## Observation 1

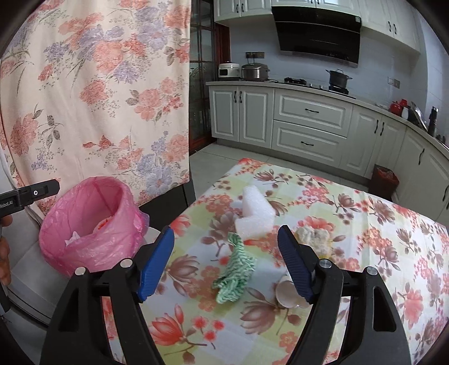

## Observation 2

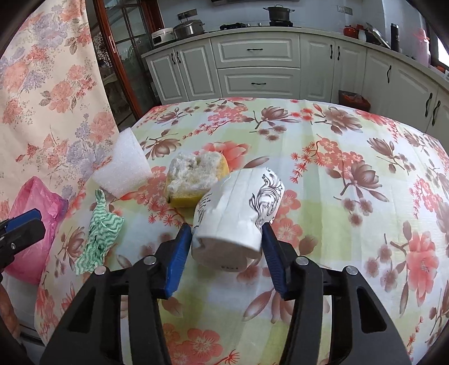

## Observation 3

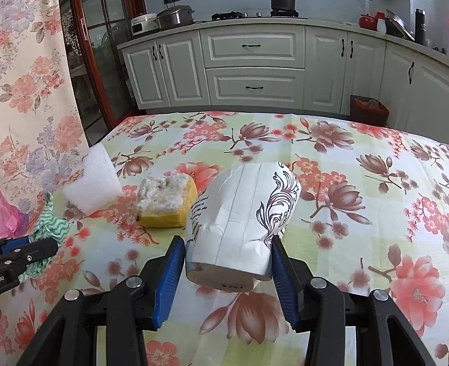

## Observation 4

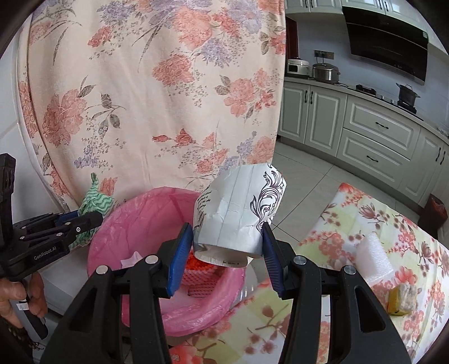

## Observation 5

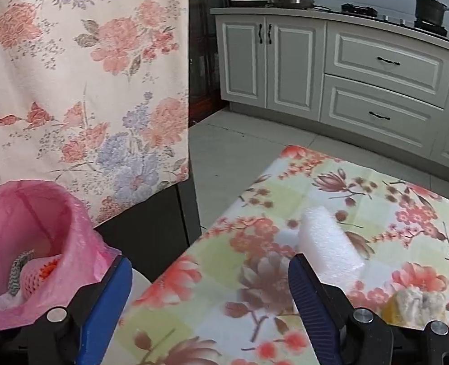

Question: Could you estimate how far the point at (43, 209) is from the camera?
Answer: 0.313 meters

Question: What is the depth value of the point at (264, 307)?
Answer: 0.240 meters

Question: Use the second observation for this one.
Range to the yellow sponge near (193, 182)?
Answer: 0.159 meters

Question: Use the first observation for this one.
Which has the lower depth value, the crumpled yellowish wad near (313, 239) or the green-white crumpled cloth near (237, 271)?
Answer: the green-white crumpled cloth

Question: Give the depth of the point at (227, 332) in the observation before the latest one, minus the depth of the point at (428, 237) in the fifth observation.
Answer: -0.111 meters

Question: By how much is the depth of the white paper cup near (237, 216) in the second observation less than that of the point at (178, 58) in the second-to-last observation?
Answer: 0.154 meters

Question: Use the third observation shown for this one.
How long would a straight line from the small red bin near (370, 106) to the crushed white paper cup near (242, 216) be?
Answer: 1.445 meters

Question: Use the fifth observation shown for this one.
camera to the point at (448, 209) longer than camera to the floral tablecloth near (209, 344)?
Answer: yes

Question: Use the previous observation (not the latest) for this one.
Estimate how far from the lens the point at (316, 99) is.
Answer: 1.314 meters

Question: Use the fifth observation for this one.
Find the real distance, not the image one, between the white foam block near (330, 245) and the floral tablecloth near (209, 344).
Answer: 0.138 meters

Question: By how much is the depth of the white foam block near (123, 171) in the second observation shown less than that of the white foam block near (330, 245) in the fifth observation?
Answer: 0.043 meters

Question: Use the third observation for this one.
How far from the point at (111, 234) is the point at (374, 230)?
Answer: 0.287 meters

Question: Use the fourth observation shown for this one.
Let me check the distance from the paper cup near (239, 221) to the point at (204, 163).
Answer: 0.340 meters

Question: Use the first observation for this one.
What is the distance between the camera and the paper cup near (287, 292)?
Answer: 0.174 meters

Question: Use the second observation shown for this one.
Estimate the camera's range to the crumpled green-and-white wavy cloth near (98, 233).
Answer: 0.139 meters

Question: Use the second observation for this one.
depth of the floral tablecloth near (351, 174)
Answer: 0.164 meters

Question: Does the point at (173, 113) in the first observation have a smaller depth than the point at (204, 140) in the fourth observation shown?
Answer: no

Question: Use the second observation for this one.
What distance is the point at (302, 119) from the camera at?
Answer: 0.244 meters

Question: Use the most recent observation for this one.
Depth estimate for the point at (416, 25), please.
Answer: 1.135 meters

